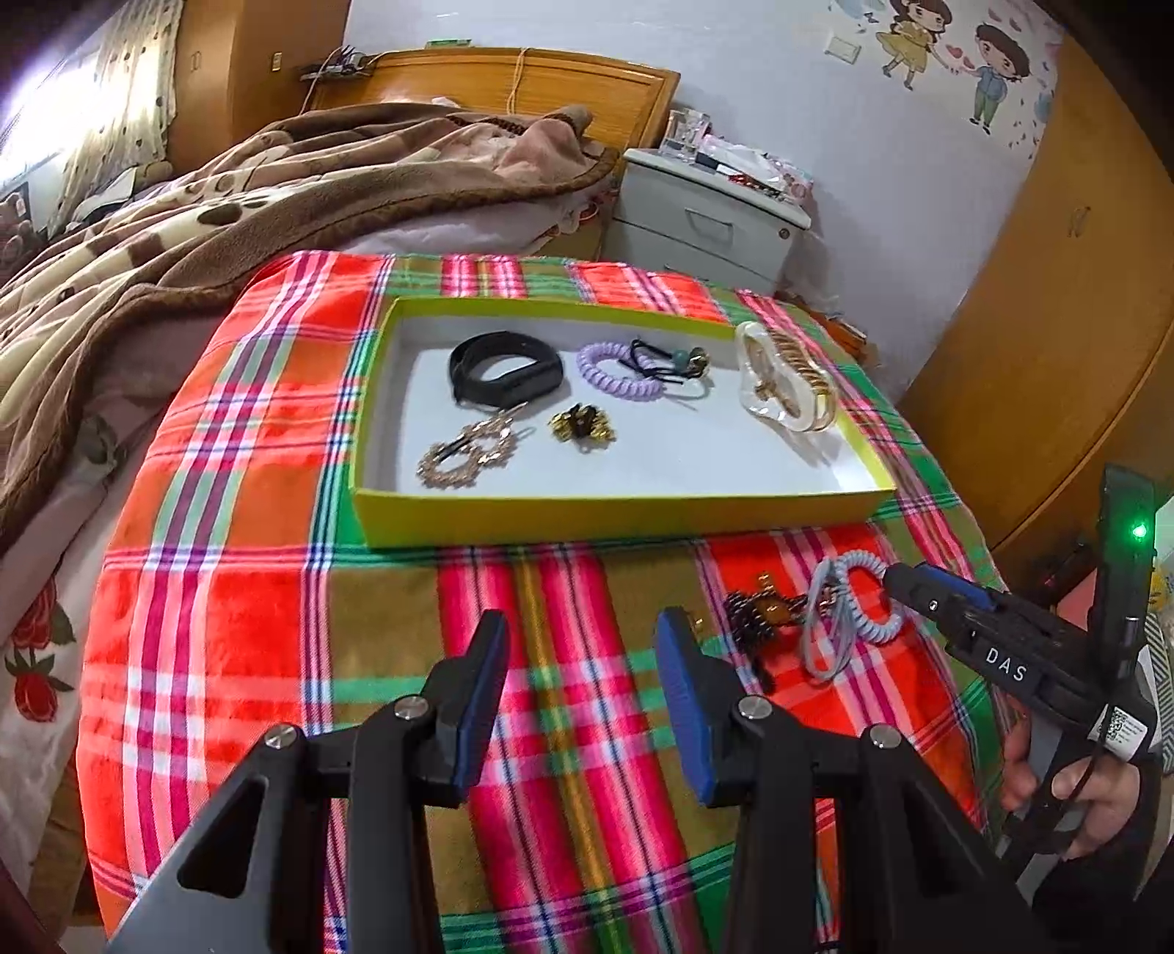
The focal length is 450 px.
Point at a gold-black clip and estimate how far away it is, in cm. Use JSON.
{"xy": [580, 425], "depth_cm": 21.5}
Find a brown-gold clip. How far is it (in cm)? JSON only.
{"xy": [756, 617], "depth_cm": 15.7}
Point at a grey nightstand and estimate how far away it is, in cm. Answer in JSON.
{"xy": [704, 220], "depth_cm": 76.0}
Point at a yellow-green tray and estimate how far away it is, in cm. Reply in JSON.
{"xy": [624, 514], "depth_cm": 17.4}
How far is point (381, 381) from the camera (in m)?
0.198
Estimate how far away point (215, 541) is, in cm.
14.2
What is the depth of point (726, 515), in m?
0.190
